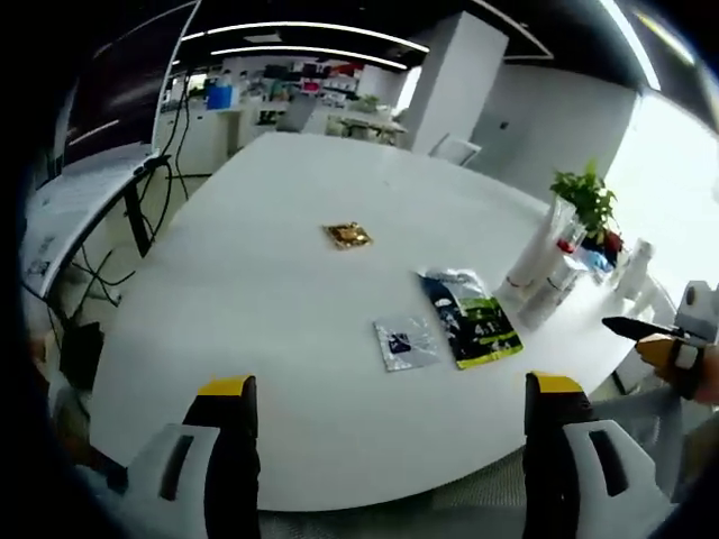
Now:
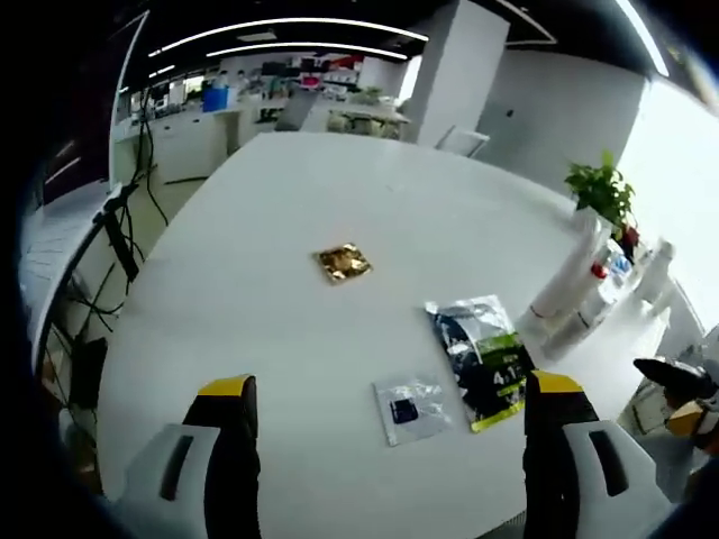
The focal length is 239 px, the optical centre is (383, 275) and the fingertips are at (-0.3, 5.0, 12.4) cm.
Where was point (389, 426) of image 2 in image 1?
[387, 354]
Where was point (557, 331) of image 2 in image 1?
[531, 296]
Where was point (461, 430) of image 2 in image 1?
[449, 365]
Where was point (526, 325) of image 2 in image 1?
[503, 294]
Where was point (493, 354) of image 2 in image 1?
[474, 310]
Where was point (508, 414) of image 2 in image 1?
[489, 359]
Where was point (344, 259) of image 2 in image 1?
[349, 233]
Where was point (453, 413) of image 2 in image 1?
[441, 350]
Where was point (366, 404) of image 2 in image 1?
[367, 338]
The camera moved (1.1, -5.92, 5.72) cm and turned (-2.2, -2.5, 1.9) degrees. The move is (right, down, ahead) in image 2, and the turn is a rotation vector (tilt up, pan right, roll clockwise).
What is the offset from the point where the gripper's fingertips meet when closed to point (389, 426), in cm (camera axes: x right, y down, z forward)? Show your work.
In image 1: (387, 354)
Lens distortion: too large to triangulate
Depth: about 17.7 cm
Right of the camera: about 0.5 cm
Down from the camera: about 13.0 cm
Offset = (right, down, depth) - fingertips = (0.5, 13.0, 17.7) - (-0.3, 5.0, 12.4) = (0.8, 8.0, 5.3) cm
If I closed now, would that point be between the fingertips? no
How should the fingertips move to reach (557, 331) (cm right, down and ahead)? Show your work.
In image 1: (531, 296)
Lens distortion: too large to triangulate
Depth: about 24.5 cm
Right of the camera: about 22.8 cm
Down from the camera: about 7.3 cm
Offset = (right, down, depth) - fingertips = (22.8, 7.3, 24.5) - (-0.3, 5.0, 12.4) = (23.1, 2.3, 12.1) cm
If I closed now, would that point be between the fingertips? no
